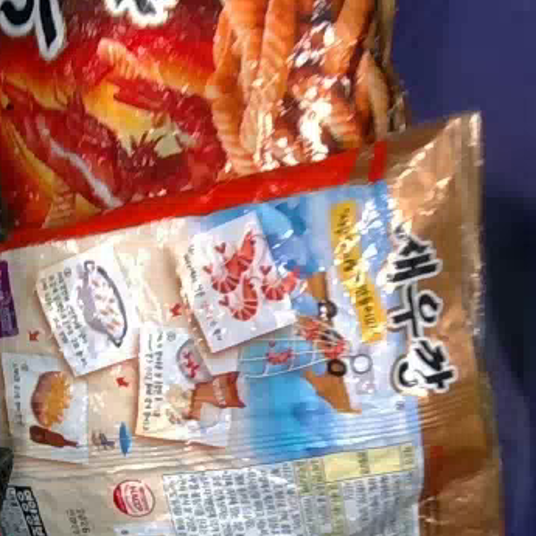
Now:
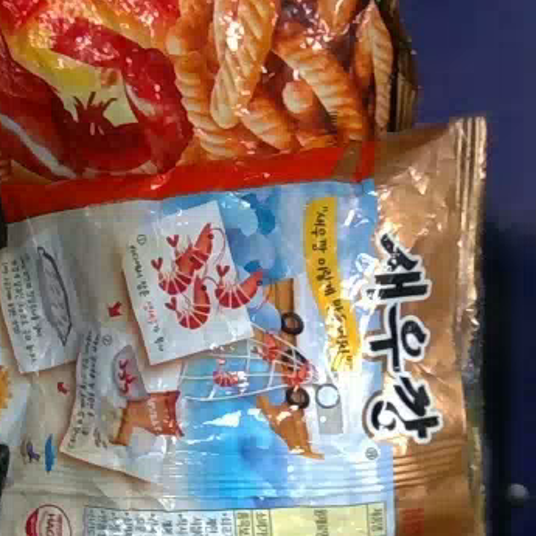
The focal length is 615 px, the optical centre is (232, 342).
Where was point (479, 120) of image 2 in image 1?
[473, 116]
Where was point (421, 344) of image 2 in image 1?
[435, 312]
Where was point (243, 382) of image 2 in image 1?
[291, 360]
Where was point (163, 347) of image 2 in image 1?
[221, 337]
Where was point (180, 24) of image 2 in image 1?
[216, 75]
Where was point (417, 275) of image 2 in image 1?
[427, 257]
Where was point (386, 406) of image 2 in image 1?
[409, 366]
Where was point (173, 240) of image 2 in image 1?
[221, 247]
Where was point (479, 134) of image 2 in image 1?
[473, 128]
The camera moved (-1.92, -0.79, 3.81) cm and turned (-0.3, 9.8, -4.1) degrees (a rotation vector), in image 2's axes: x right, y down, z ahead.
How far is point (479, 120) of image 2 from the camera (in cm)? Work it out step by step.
Match in image 1: (473, 116)
Lens distortion: small
Without the rotation = (473, 116) rotated by (0.3, -9.8, 4.1) degrees = (373, 137)
Disparity in x = 373 - 479 = -106 px
Pixels from centre = 373 - 232 = 141 px
Depth = (focal length * move right - pixels from centre * move ahead) / disparity = (615 * (-1.92) - 141 * 3.81) / (-106) = (-1180.8 - 537.21) / (-106) = -1718.01 / (-106) = 16.2 cm
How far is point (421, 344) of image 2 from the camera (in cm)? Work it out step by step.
Match in image 1: (435, 312)
Lens distortion: small
Without the rotation = (435, 312) rotated by (0.3, -9.8, 4.1) degrees = (325, 320)
Disparity in x = 325 - 421 = -96 px
Pixels from centre = 325 - 232 = 93 px
Depth = (focal length * move right - pixels from centre * move ahead) / disparity = (615 * (-1.92) - 93 * 3.81) / (-96) = (-1180.8 - 354.33) / (-96) = -1535.13 / (-96) = 16.0 cm
